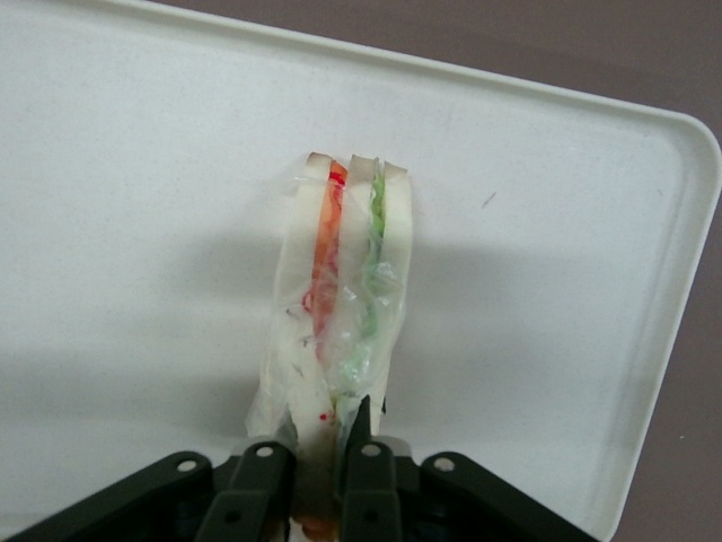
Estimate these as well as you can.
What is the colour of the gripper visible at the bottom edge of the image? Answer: The gripper is black.
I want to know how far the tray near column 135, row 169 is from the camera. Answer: 19.3 cm
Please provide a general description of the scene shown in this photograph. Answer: A black gripper is positioned at the bottom of the view, with its jaws around the lower end of a sandwich in clear plastic wrapping. The sandwich has pale bread with red and green layers of filling. Behind it is a white tray with a rounded corner, set against a brownish-grey surface.
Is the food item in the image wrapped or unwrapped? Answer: It is wrapped in clear plastic.
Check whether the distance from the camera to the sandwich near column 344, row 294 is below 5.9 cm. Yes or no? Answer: no
